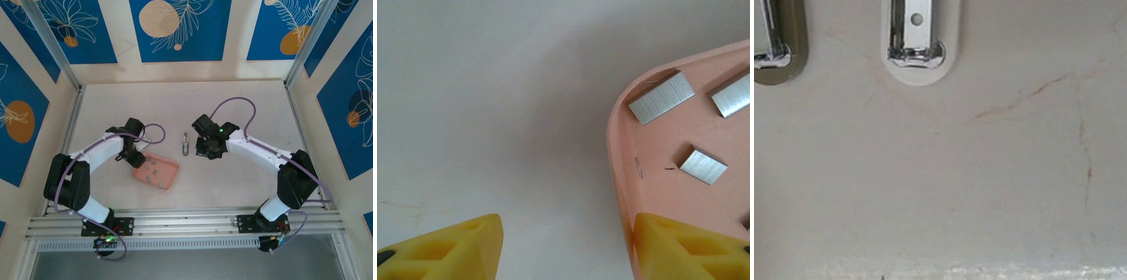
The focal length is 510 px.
point (1104, 189) distance from point (976, 48) (centimeters) ... 7
camera depth of point (1010, 44) (centimeters) ... 18
point (1104, 189) camera range (centimeters) ... 18
point (828, 91) depth (from camera) (centimeters) ... 19
point (770, 147) camera distance (centimeters) ... 20
point (1102, 139) z distance from camera (centimeters) ... 18
direct distance point (828, 91)–point (1102, 139) (centimeters) ... 10
